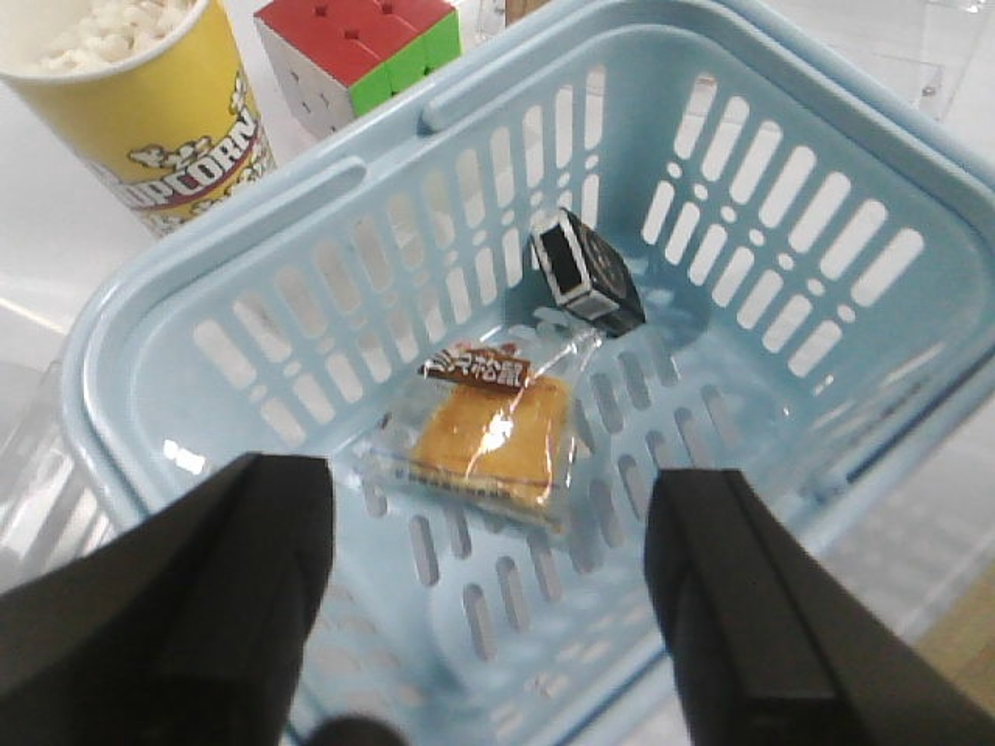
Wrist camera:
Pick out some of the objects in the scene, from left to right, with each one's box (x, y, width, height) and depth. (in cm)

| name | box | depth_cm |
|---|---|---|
| yellow popcorn bucket | [0, 0, 274, 235] | 38.0 |
| light blue plastic basket | [64, 0, 931, 746] | 36.1 |
| red and green cube | [257, 0, 203, 137] | 44.4 |
| small black box | [532, 208, 113, 129] | 39.2 |

